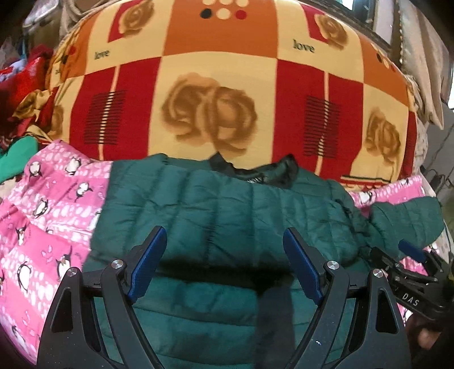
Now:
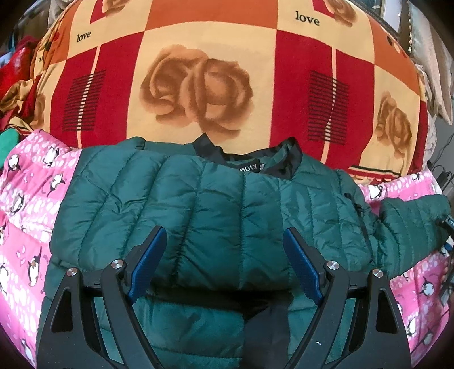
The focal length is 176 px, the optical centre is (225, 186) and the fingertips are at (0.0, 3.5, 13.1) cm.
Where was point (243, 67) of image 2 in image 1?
[249, 95]
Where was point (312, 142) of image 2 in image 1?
[307, 157]
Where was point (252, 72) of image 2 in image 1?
[257, 99]
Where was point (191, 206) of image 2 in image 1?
[215, 208]
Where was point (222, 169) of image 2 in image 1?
[235, 181]
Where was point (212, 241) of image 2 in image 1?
[232, 232]
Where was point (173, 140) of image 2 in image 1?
[191, 156]
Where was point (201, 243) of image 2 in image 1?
[224, 234]
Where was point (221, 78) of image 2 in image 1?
[231, 104]
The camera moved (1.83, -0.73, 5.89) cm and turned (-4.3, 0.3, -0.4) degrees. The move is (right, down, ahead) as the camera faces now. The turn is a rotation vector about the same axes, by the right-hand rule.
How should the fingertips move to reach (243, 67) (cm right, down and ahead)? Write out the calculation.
In image 1: (249, 95)
Lens distortion: too large to triangulate
Depth: about 25.2 cm
Right of the camera: about 3.1 cm
Down from the camera: about -20.4 cm
From the fingertips = (right, down, depth) - fingertips = (3.1, -20.4, 25.2) - (0.0, 3.5, 13.1) = (3.1, -23.9, 12.1) cm
Between the fingers? no
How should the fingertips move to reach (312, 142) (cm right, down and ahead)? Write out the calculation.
In image 1: (307, 157)
Lens distortion: too large to triangulate
Depth: about 29.4 cm
Right of the camera: about 16.4 cm
Down from the camera: about -8.2 cm
From the fingertips = (right, down, depth) - fingertips = (16.4, -8.2, 29.4) - (0.0, 3.5, 13.1) = (16.4, -11.7, 16.3) cm
Between the fingers? no
